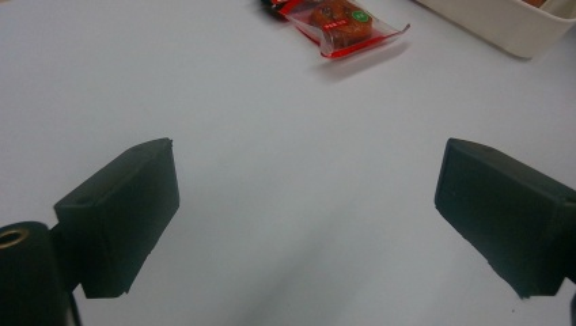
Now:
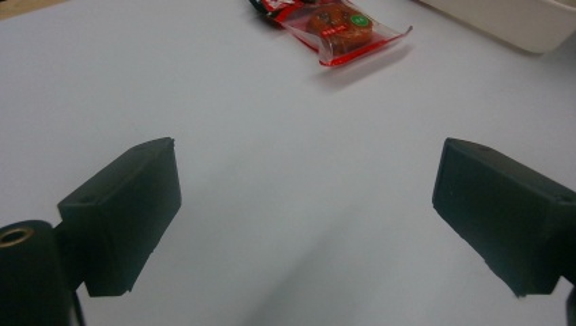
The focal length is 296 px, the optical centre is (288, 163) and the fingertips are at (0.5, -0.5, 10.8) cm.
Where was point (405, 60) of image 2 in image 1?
[403, 56]
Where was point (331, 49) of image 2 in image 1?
[332, 42]
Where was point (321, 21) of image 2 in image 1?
[323, 15]
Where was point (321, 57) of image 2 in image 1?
[322, 49]
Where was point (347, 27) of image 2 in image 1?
[347, 22]
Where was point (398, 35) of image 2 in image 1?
[396, 33]
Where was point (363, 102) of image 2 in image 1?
[361, 94]
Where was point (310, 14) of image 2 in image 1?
[313, 8]
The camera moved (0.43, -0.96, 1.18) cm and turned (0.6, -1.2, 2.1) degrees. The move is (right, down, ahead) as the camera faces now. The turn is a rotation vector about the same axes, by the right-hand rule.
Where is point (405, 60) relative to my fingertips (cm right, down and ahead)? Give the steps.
Match in image 1: (403, 56)
Lens distortion: small
Corrected for the turn = (403, 56) rotated by (-0.6, 1.2, -2.1) degrees = (406, 54)
Parallax in y = 54 - 60 = -6 px, too small to triangulate
Estimated depth ~ 28.6 cm
Right of the camera = (x - centre x) * depth / focal length = (405 - 288) * 28.6 / 296 = 11.3 cm
Down from the camera = (y - centre y) * depth / focal length = (60 - 163) * 28.6 / 296 = -10.0 cm
From the fingertips = (right, down, depth) - fingertips = (11.3, -10.0, 28.6) - (0.5, -0.5, 10.8) = (10.8, -9.5, 17.8) cm
Between the fingers? no
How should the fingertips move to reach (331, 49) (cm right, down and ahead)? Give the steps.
Match in image 1: (332, 42)
Lens distortion: small
Corrected for the turn = (332, 42) rotated by (-0.6, 1.2, -2.1) degrees = (334, 44)
Parallax in y = 44 - 49 = -5 px, too small to triangulate
Estimated depth ~ 25.6 cm
Right of the camera = (x - centre x) * depth / focal length = (331 - 288) * 25.6 / 296 = 3.7 cm
Down from the camera = (y - centre y) * depth / focal length = (49 - 163) * 25.6 / 296 = -9.9 cm
From the fingertips = (right, down, depth) - fingertips = (3.7, -9.9, 25.6) - (0.5, -0.5, 10.8) = (3.2, -9.4, 14.8) cm
Between the fingers? no
